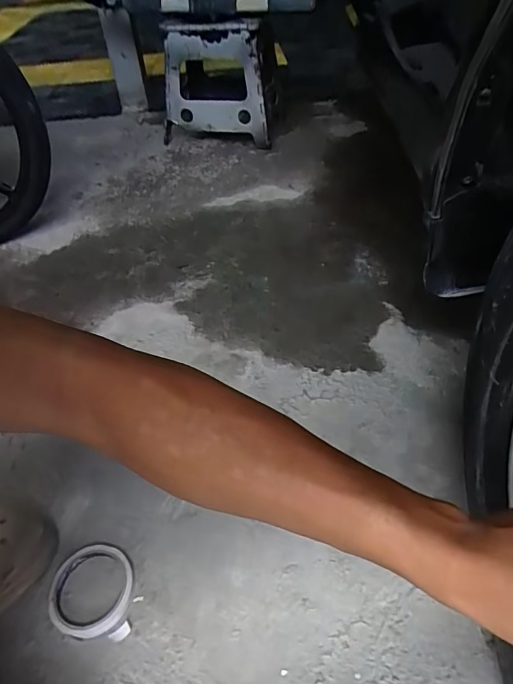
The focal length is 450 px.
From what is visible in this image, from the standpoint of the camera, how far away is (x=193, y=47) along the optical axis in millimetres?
1346

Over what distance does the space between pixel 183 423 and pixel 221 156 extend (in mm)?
1286

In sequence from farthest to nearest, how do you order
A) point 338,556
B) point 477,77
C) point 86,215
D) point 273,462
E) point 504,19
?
point 86,215 → point 338,556 → point 477,77 → point 504,19 → point 273,462

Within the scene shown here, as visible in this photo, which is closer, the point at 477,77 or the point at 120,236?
the point at 477,77

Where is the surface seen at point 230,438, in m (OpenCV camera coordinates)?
(-0.014, 0.051, 0.235)

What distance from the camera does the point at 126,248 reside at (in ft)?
3.46

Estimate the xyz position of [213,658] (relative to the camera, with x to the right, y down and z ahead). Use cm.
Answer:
(-4.4, 32.7, 45.8)

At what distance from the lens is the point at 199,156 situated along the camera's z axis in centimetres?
140.6

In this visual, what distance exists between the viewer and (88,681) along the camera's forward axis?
1.465ft

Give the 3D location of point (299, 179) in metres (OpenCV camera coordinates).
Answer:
(0.121, -0.458, 1.268)

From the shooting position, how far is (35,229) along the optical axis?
1111 millimetres

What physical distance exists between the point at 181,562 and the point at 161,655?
92mm

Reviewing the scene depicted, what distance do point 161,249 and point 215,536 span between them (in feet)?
2.29

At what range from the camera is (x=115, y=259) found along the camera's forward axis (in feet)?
3.33

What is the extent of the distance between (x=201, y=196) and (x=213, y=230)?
0.19 meters

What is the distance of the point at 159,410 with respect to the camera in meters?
0.24

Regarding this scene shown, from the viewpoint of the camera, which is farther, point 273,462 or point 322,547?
point 322,547

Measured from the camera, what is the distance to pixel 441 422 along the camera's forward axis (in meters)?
0.66

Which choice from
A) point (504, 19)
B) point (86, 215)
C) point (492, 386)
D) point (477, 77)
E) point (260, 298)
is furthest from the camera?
point (86, 215)

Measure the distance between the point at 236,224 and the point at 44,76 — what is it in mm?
1903

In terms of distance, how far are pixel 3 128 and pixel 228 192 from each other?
41.19 inches

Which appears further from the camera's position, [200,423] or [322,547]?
[322,547]

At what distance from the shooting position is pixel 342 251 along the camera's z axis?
0.98 m
